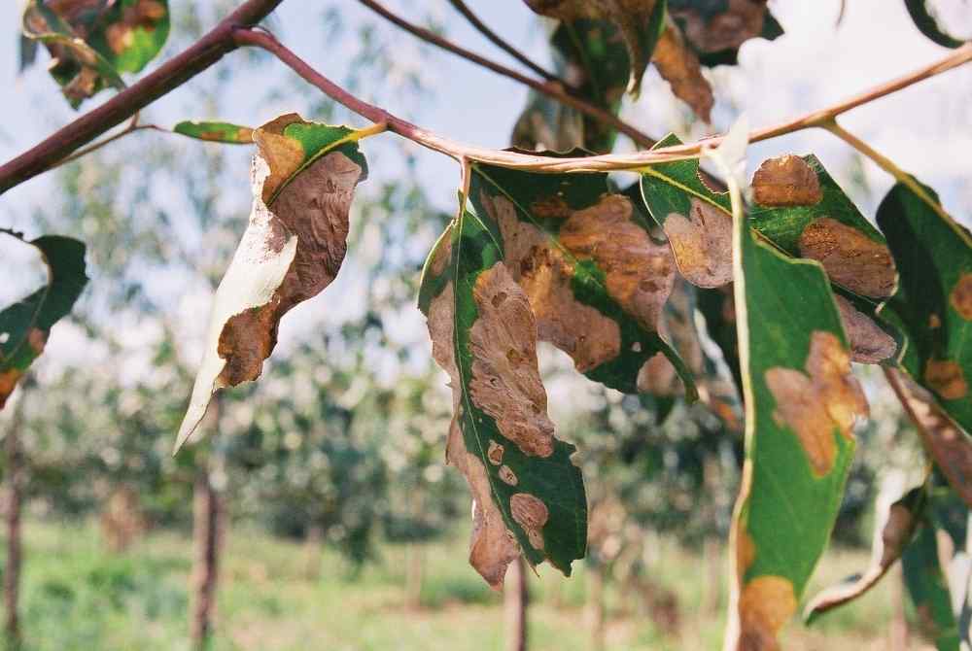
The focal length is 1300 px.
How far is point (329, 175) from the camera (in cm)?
42.1
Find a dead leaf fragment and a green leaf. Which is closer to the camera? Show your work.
Dead leaf fragment: pixel (275, 266), depth: about 38.7 cm
Green leaf: pixel (501, 406), depth: about 44.1 cm
Depths: 38.7 < 44.1
Answer: dead leaf fragment
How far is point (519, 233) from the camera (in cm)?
46.8
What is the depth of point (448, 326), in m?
0.440
